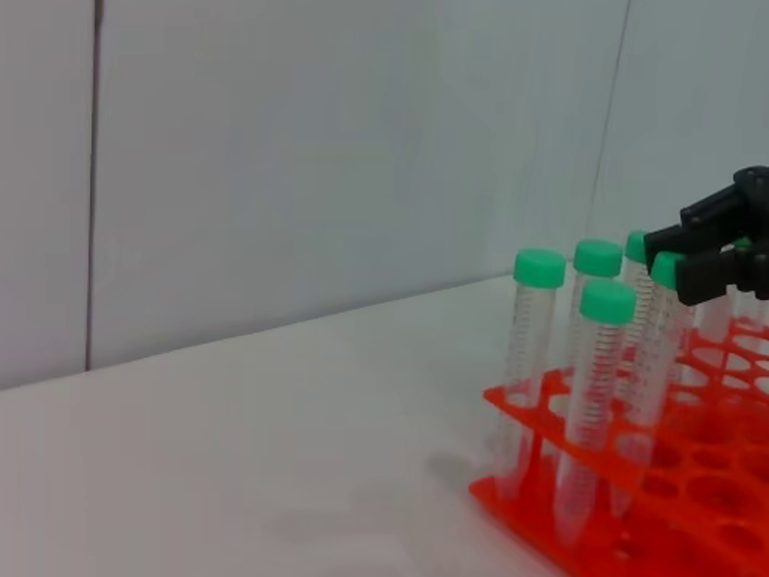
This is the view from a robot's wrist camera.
Distance of the green cap near column 608, row 300 from the lens (inches)? Answer in JSON. Answer: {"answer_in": 13.6}
Can the hand, opened 1.8 inches, get around the green cap near column 608, row 300? Answer in JSON. Answer: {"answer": true}
How far do you reckon the green cap near column 608, row 300 is from the test tube near column 539, row 269 (inches)? Answer in JSON. Answer: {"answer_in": 1.3}
Compute the depth of the test tube near column 539, row 269 in camera coordinates. (in inches) Answer in JSON. Answer: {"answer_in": 14.4}
